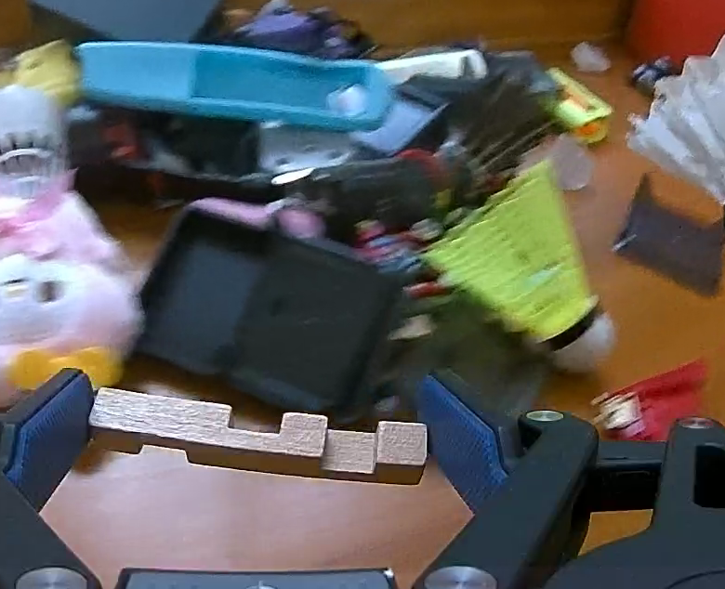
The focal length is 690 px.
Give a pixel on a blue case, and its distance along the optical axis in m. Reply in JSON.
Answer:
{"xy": [236, 85], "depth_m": 0.309}

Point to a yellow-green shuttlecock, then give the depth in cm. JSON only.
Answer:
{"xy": [519, 267], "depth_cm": 27.2}

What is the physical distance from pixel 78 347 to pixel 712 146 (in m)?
0.202

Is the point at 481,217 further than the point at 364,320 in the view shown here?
Yes

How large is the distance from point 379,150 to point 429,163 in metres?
0.032

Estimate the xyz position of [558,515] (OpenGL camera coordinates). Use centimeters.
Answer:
(2.4, -2.7, -8.0)

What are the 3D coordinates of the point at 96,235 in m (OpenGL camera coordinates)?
(-0.101, 0.022, -0.252)

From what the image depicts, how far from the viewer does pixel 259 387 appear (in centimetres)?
24.5

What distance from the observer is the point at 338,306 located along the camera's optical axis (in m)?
0.254

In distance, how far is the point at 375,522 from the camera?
0.225 metres

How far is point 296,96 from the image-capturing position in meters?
0.313

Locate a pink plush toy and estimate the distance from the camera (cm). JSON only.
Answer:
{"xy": [24, 303], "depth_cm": 22.0}

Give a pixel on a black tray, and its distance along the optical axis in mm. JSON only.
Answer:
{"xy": [271, 322], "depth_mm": 255}

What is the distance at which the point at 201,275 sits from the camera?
271 millimetres

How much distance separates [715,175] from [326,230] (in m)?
0.174

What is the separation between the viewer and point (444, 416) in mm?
135

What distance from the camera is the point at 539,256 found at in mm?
269

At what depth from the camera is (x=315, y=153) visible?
0.307m

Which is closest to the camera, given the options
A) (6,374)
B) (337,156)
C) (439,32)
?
(6,374)

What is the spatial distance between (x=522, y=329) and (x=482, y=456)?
0.170 meters

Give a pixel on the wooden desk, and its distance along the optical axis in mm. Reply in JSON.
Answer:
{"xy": [206, 507], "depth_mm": 220}

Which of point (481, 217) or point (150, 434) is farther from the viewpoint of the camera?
point (481, 217)
